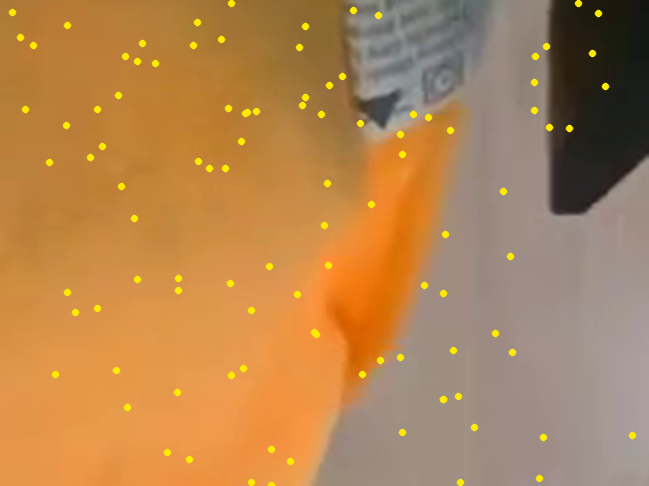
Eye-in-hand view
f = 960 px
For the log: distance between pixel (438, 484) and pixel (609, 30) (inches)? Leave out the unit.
4.9

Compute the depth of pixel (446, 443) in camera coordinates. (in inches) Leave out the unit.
7.0

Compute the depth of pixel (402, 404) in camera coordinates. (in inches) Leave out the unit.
6.6

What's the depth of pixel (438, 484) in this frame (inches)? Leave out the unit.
7.1

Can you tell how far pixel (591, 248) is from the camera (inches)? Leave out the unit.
7.0

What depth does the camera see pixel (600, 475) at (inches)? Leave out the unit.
8.0

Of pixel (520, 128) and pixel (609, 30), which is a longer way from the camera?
pixel (520, 128)

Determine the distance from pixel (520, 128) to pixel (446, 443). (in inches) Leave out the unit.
2.4

